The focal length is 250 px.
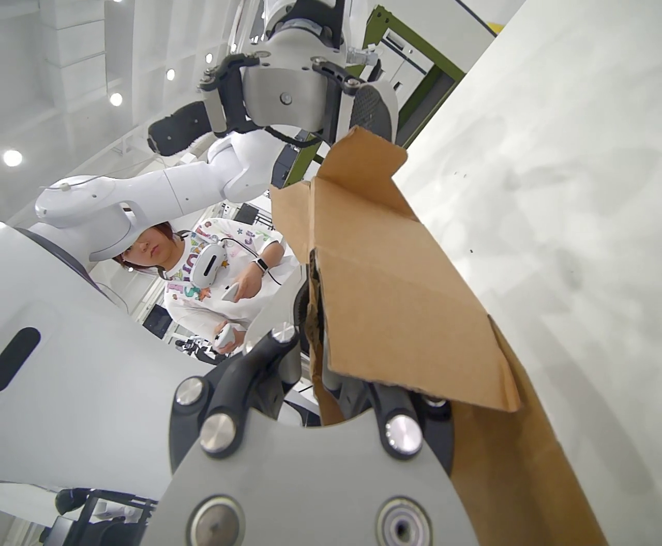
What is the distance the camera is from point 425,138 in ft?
1.457

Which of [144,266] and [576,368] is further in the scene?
[144,266]

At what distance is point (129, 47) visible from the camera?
3.307 metres

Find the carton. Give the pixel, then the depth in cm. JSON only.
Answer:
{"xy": [392, 290], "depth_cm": 9.1}

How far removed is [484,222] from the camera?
263 millimetres

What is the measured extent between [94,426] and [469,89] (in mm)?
695

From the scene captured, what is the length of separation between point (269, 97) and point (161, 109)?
580.7 cm

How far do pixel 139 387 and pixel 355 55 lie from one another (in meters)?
0.473

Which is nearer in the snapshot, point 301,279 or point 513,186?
point 301,279

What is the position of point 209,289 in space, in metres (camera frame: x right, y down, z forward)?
(-0.386, 0.096, 0.792)

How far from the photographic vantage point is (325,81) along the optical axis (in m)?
0.152

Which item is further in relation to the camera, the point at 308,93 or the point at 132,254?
the point at 132,254

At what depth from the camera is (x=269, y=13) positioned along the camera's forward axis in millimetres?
195

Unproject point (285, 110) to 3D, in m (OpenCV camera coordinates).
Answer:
(-0.030, -0.104, 0.169)

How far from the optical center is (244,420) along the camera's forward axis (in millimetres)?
60

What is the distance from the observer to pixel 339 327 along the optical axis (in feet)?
0.235

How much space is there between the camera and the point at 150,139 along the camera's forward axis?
133 mm

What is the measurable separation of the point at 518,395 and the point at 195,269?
0.829 metres
